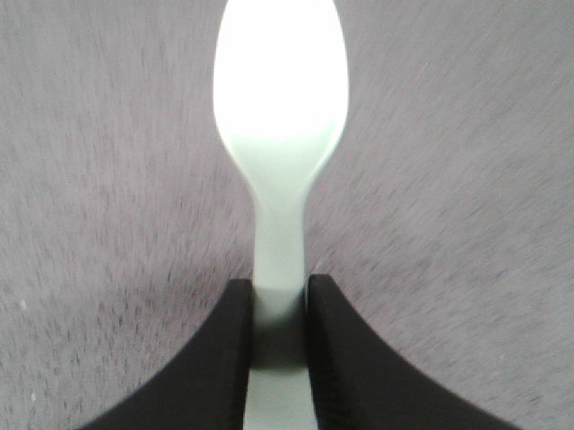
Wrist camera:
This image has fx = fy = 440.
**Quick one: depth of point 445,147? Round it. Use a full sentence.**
By my estimate, point 445,147 is 0.40m from the camera.

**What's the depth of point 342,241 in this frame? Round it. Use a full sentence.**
Seen from the camera, point 342,241 lies at a depth of 0.36m.

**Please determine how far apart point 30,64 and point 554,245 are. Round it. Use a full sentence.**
Measured point to point, point 30,64 and point 554,245 are 0.48m apart.

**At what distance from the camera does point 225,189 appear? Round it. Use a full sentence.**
The camera sees point 225,189 at a depth of 0.37m.

